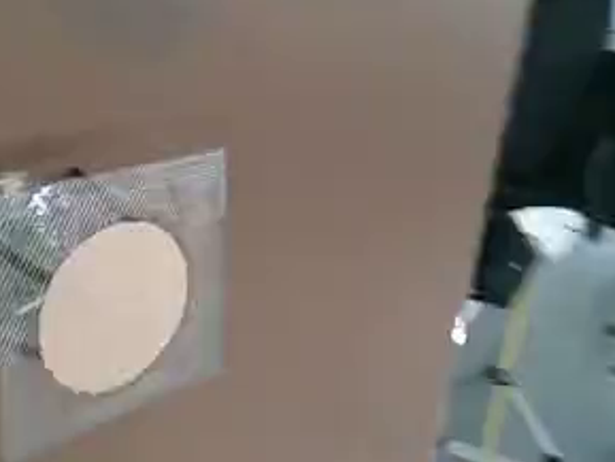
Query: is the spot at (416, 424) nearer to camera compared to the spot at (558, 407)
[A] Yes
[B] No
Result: A
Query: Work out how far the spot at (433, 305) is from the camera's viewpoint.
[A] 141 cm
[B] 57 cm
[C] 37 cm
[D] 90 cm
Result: D
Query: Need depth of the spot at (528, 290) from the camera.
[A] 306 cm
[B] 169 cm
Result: A
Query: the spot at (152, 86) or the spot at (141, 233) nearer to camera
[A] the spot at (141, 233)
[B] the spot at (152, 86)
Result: A
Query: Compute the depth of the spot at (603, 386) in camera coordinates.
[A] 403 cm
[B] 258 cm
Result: A
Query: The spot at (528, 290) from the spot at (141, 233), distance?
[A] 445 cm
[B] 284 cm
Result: B
